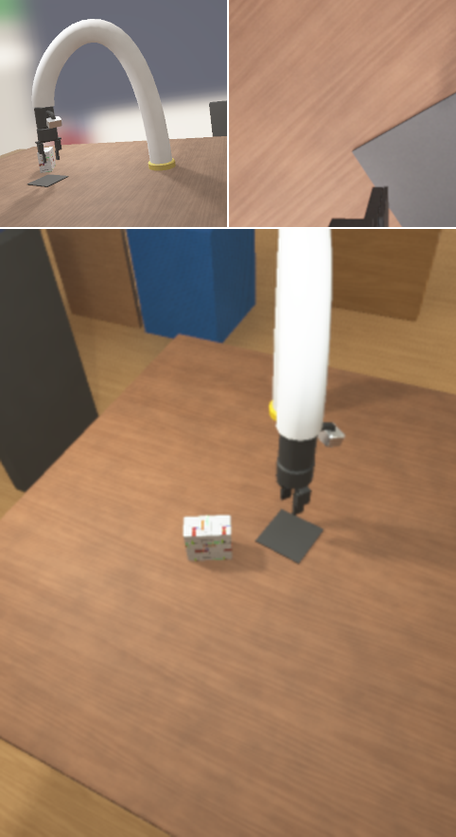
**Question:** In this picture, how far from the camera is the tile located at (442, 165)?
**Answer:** 7.3 in

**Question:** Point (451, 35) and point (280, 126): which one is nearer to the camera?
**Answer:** point (451, 35)

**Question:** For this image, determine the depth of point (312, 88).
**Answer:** 7.8 in

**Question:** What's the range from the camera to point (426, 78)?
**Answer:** 7.1 in

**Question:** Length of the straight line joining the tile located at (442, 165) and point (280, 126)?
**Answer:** 4.8 in

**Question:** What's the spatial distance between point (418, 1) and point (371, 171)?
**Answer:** 4.7 in

